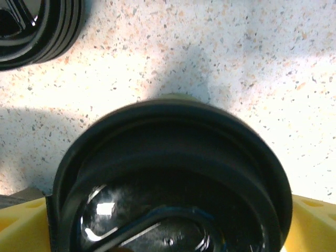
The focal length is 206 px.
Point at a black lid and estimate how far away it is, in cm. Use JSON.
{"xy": [173, 189], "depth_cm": 5.9}
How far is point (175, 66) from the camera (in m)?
0.164
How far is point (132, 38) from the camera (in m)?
0.158
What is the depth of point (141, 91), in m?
0.171
